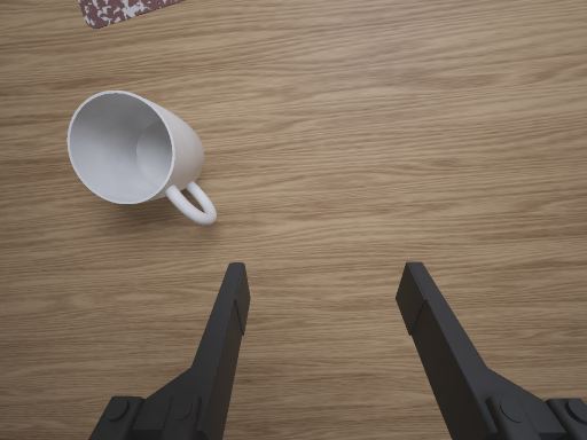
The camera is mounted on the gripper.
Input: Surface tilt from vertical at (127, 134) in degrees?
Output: 8
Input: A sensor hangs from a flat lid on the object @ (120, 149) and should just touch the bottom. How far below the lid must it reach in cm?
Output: 6.8
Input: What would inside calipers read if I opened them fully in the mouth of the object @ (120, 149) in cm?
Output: 7.5
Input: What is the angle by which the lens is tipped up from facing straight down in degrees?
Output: 11
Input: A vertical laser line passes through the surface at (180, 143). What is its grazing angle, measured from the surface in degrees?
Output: 1
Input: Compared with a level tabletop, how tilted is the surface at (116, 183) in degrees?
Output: 87
